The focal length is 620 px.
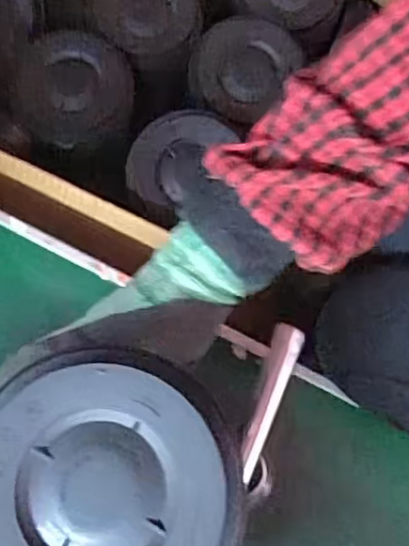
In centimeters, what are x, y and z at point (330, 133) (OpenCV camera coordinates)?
(6.4, -7.2, 32.7)

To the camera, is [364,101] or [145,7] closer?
[364,101]

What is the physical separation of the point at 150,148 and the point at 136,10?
0.561 ft

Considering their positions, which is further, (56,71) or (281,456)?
(56,71)

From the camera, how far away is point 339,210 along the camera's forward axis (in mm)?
350

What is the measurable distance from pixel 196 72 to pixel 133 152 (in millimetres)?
116

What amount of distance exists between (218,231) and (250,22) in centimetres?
42.2

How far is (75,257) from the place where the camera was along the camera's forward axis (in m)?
0.492

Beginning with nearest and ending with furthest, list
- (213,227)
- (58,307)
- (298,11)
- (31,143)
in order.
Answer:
(213,227) < (58,307) < (31,143) < (298,11)

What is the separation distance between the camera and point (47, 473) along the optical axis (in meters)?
0.264

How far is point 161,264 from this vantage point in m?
0.340

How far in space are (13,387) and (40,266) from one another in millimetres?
229

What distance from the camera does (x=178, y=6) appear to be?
66.8 cm

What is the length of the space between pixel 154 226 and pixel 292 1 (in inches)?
13.08

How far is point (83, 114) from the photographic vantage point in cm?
60.8

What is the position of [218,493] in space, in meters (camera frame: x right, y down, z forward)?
(0.005, 0.094, 0.263)

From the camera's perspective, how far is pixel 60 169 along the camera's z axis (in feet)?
1.991

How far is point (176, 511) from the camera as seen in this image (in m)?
0.264

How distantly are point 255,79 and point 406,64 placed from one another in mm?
344

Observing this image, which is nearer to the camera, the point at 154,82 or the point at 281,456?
the point at 281,456

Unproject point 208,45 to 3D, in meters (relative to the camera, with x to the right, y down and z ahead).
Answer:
(0.002, -0.237, 0.650)

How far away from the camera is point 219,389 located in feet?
1.571

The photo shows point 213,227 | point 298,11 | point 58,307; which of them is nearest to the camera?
point 213,227
